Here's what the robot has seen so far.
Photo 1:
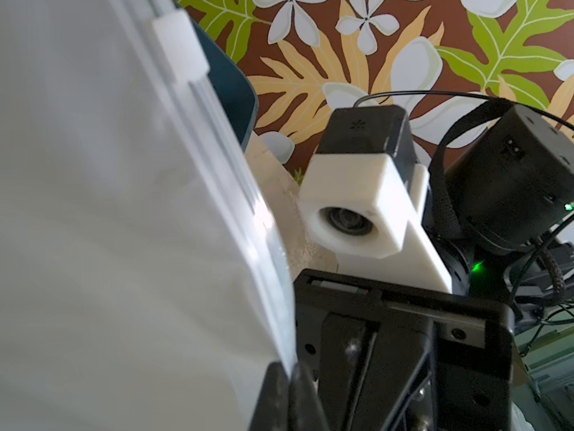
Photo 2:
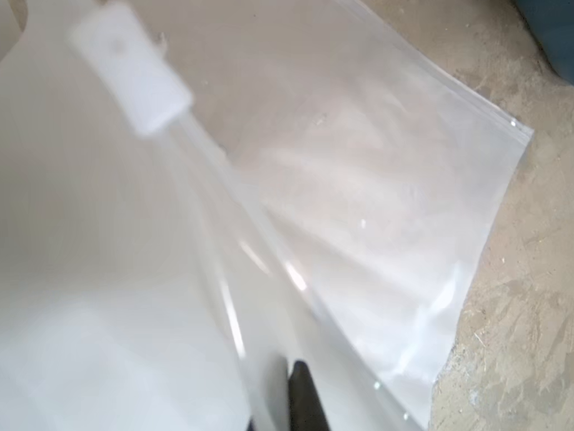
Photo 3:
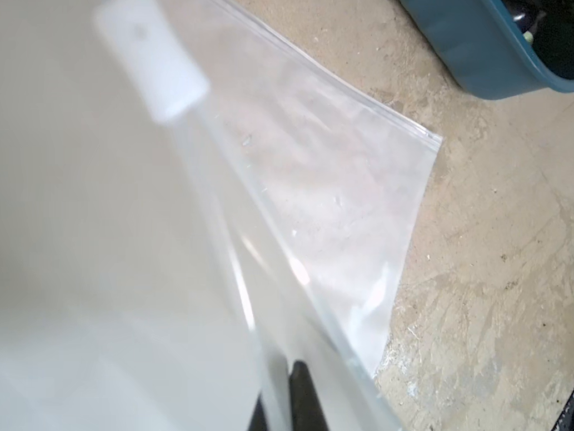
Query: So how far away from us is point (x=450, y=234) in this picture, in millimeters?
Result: 287 mm
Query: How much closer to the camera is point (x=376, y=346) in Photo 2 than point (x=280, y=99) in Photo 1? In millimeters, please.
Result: 455 mm
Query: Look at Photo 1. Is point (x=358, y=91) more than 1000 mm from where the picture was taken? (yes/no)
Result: no
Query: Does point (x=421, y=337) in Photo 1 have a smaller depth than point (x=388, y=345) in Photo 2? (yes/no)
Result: yes
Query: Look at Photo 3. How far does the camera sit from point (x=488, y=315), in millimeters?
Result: 298 mm
